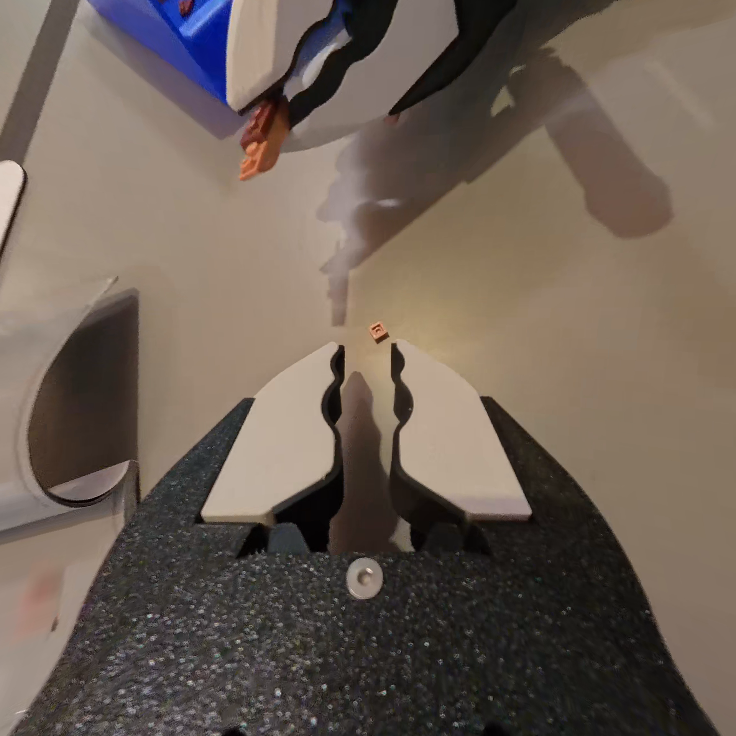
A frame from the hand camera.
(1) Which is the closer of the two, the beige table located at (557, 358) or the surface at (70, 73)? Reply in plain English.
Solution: The beige table located at (557, 358) is closer to the camera.
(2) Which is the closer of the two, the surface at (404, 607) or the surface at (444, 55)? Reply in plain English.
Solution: The surface at (404, 607) is closer to the camera.
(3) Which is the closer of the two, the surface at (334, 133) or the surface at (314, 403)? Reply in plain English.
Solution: The surface at (314, 403) is closer to the camera.
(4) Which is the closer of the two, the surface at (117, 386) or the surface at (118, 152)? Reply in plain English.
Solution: The surface at (117, 386) is closer to the camera.
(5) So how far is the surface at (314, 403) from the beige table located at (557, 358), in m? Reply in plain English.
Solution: 0.121 m or so.
